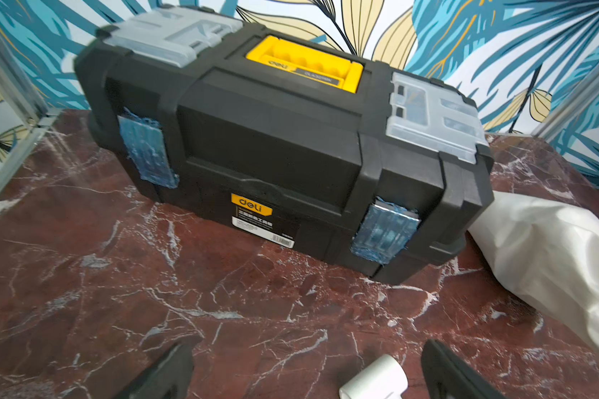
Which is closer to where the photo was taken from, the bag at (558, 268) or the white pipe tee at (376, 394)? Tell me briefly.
The white pipe tee is in front.
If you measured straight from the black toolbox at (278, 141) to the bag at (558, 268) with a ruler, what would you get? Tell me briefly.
It's about 327 mm.
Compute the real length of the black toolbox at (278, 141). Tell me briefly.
379 mm.
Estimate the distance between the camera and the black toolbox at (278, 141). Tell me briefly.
The camera is 207 mm from the black toolbox at (278, 141).
